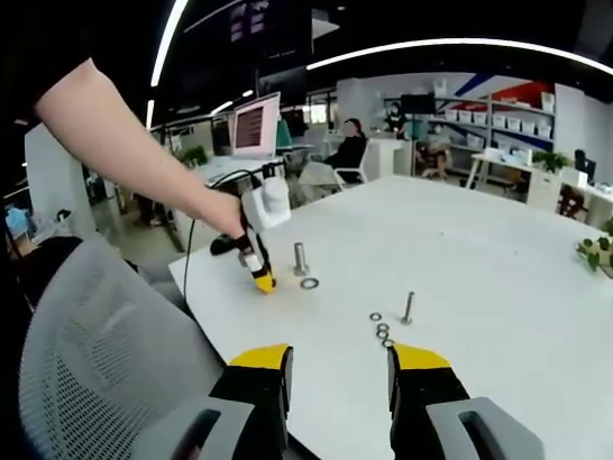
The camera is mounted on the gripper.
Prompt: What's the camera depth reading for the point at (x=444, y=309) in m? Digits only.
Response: 0.33

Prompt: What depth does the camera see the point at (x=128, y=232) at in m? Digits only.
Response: 3.17

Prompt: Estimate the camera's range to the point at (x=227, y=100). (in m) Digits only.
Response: 4.70

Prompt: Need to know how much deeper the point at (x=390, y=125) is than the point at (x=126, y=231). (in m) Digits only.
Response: 1.41

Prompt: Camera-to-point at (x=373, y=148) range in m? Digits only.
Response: 3.45

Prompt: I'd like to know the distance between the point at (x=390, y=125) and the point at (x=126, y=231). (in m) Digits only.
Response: 5.60

